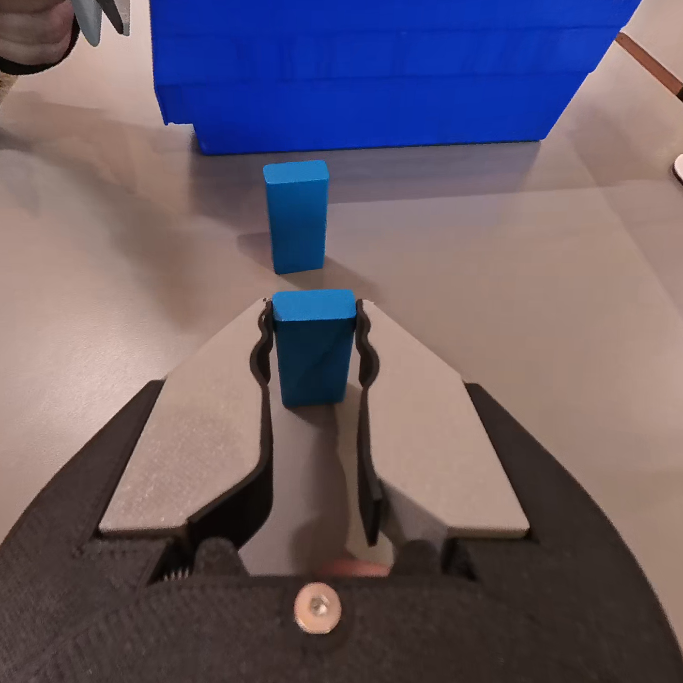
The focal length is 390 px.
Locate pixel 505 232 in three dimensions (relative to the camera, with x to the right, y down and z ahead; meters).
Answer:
(0.104, -0.070, 0.258)

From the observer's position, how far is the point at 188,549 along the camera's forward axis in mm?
62

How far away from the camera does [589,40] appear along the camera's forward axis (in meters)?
0.25

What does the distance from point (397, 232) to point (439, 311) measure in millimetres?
64

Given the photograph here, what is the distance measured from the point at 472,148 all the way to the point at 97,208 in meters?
0.27

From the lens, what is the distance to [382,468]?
0.241 feet

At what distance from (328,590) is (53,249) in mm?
254

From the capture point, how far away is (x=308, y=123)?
0.27m

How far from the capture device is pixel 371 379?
0.339ft

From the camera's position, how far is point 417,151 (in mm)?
300

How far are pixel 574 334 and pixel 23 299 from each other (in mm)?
298

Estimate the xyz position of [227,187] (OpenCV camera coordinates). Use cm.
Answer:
(-7.9, -10.6, 26.2)

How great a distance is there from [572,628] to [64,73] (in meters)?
0.47

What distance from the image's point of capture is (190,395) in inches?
3.43

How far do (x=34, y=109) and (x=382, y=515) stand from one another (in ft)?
1.31

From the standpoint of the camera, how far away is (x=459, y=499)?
0.07m

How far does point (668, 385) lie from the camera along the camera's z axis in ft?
0.68

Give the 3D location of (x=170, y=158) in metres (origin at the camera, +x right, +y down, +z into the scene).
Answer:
(-0.125, -0.133, 0.274)
